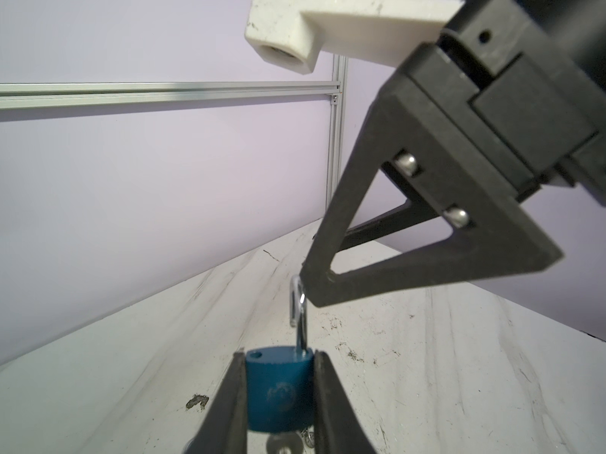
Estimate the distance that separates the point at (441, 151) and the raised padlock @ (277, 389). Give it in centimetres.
Roughly 8.6 centimeters.
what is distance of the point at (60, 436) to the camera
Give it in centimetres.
Roughly 31.8 centimeters.
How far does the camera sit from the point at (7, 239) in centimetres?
Roughly 37.6 centimeters.
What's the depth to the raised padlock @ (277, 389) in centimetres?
Roughly 8.6 centimeters.
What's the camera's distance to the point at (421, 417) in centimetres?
Roughly 36.8 centimeters.
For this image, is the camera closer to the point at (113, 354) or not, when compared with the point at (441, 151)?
No.
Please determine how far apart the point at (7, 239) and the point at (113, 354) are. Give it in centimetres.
Roughly 24.6 centimeters.
